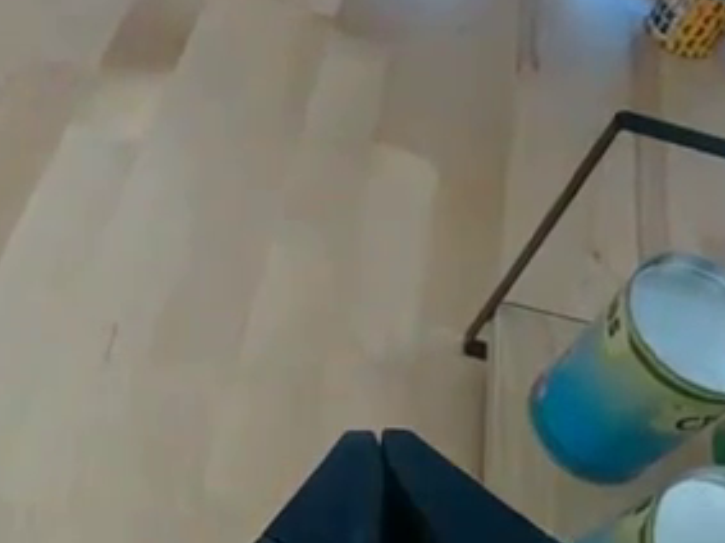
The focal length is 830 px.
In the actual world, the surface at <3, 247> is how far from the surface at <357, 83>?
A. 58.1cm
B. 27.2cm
B
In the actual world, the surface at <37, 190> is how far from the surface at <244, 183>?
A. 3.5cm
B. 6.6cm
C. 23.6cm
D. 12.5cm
D
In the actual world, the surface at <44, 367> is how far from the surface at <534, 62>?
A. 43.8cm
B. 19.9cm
A
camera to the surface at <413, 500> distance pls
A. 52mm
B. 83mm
B
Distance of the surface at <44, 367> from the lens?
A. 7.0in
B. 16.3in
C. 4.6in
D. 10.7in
B
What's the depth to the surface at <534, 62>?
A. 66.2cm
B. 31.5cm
A
